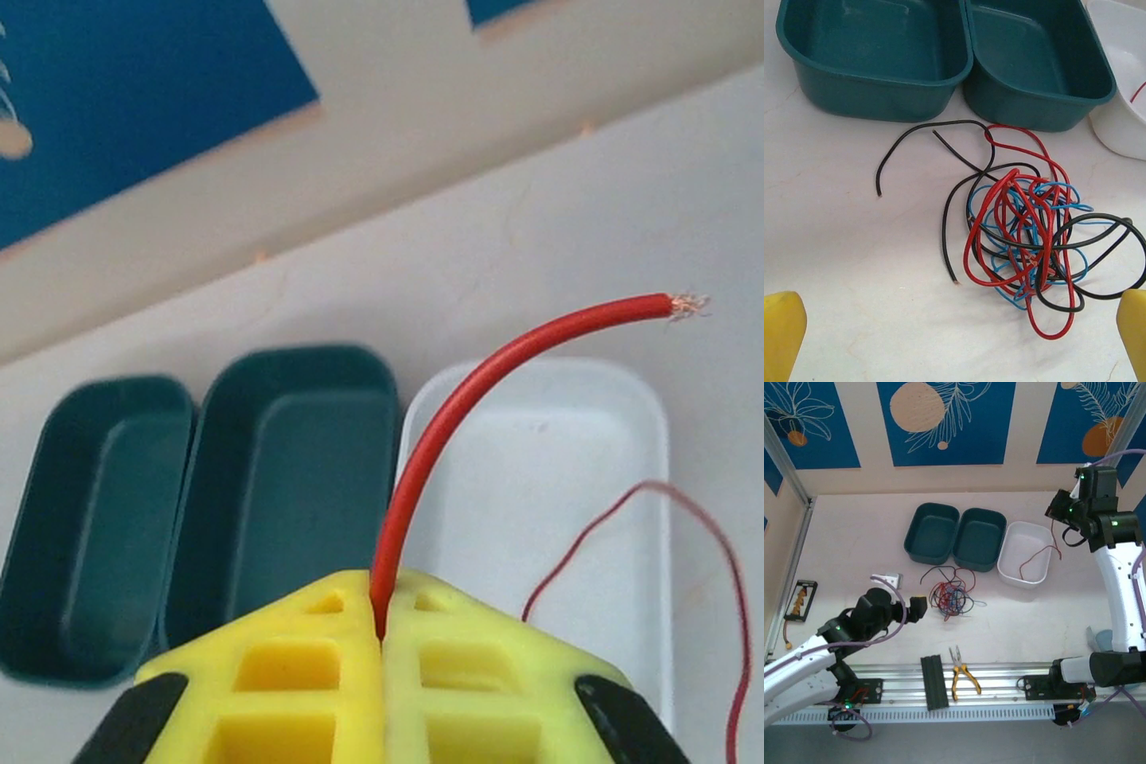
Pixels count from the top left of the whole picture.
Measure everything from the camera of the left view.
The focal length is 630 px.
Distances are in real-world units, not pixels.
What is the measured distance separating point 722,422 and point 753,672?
0.15 metres

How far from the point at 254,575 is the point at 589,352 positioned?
0.31 metres

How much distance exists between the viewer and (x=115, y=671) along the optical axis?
1.609 feet

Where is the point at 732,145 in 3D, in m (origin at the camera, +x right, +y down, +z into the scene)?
(0.273, -0.184, 0.486)

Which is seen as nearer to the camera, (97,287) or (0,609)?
(0,609)

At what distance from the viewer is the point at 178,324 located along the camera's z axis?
2.063 ft

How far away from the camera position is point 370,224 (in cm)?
58.8

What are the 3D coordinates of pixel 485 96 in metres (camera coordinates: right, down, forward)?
(0.085, -0.233, 0.510)

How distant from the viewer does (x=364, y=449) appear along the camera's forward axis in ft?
1.63

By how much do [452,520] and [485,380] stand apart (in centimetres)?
38.2

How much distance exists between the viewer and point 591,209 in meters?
0.51

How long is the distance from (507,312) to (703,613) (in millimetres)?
249

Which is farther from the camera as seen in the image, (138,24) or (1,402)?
(1,402)

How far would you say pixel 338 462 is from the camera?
500mm

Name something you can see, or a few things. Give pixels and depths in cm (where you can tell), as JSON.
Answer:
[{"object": "white tub", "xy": [567, 462], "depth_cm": 43.6}, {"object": "separate red cable", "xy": [456, 413]}]

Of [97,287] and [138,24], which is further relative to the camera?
[97,287]

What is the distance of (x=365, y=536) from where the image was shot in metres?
0.47

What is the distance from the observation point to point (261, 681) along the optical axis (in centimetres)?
7.2
